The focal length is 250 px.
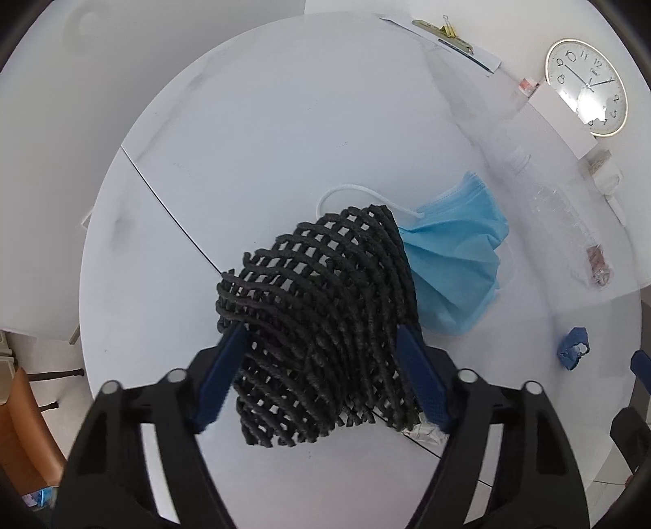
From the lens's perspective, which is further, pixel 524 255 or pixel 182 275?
pixel 524 255

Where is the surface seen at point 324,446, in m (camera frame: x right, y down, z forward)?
(0.003, 0.122, 0.137)

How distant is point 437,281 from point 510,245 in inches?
5.52

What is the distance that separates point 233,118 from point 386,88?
188mm

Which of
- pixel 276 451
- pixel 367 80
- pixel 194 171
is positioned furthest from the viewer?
pixel 367 80

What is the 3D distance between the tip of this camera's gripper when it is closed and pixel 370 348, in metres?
0.033

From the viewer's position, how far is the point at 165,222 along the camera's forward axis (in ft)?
0.559

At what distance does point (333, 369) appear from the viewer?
10.0cm

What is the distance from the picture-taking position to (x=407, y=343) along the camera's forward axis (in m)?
0.090

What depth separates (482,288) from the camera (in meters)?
0.114

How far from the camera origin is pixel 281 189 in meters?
0.187

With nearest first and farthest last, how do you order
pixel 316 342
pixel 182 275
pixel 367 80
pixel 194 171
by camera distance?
pixel 316 342 → pixel 182 275 → pixel 194 171 → pixel 367 80

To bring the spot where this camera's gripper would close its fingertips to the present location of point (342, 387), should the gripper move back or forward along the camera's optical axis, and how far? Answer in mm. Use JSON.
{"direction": "back", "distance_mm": 26}

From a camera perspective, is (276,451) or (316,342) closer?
(316,342)

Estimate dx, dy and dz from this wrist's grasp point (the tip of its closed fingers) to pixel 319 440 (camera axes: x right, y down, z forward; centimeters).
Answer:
(-0.1, 8.2, 0.7)

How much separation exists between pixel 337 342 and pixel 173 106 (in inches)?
11.89

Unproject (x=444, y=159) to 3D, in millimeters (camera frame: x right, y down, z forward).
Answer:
(126, -108, 217)

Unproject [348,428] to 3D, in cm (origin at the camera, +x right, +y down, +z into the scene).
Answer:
(1.9, 10.9, 14.2)

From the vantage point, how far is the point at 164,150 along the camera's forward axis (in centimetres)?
19.0

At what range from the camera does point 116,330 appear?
0.465 feet

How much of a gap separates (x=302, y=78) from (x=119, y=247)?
26.4 cm

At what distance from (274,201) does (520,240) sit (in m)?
0.247

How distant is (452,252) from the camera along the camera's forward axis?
0.128m

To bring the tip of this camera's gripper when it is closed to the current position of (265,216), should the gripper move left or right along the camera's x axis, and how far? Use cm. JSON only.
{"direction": "left", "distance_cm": 4.1}

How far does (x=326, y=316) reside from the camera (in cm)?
9.9

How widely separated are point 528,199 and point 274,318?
320 millimetres
